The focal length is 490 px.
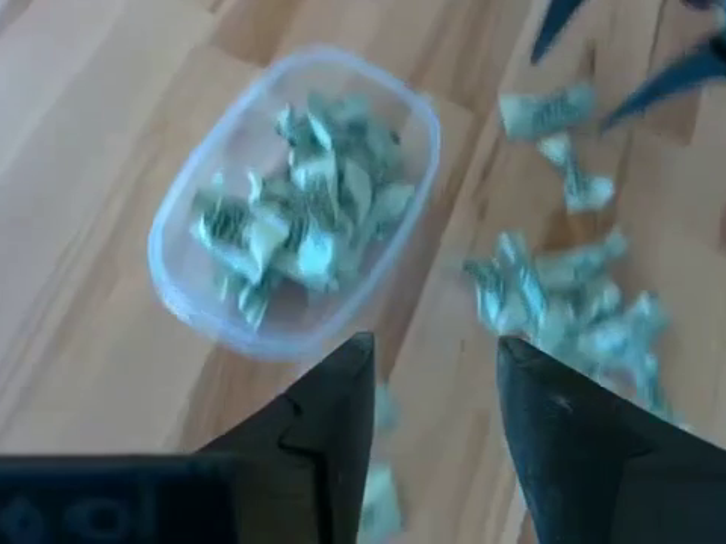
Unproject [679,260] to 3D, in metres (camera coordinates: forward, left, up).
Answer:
(0.285, -0.194, 0.007)

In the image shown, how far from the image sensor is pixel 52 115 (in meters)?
0.272

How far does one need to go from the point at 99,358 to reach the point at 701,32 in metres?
0.441

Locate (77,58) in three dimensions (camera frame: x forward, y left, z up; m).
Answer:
(0.283, 0.158, 0.119)

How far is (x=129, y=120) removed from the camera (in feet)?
0.906

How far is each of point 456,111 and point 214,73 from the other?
5.66 inches

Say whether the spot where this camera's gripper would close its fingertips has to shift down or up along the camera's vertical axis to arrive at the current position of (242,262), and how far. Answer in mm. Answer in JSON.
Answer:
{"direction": "up", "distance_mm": 25}

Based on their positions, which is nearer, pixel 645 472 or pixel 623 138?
pixel 645 472

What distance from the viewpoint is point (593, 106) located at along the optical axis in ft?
1.014

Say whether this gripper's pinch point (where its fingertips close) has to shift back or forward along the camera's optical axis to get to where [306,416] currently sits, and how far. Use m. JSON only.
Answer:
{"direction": "back", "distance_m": 0.039}

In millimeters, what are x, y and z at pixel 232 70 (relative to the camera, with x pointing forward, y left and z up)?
(291, 75, 117)

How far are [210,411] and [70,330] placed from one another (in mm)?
78

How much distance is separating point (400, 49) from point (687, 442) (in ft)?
0.970

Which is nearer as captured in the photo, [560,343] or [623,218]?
[560,343]

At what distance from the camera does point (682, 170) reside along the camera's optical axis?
304mm

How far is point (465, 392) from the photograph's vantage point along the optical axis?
0.252m

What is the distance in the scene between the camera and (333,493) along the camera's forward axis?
0.221 ft

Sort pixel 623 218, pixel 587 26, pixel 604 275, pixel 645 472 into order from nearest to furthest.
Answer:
pixel 645 472 → pixel 604 275 → pixel 623 218 → pixel 587 26

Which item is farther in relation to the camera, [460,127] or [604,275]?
[460,127]

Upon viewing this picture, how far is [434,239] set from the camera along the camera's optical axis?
27.4 centimetres

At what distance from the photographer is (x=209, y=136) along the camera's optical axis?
278 mm

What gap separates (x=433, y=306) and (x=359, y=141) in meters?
0.096

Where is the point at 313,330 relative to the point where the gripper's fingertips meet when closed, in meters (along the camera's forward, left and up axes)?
(0.145, 0.043, -0.010)

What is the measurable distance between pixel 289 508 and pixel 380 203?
207mm

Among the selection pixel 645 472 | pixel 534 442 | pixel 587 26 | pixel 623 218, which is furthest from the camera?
pixel 587 26

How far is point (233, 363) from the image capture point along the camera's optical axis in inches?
9.68

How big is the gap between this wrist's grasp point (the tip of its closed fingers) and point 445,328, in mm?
155
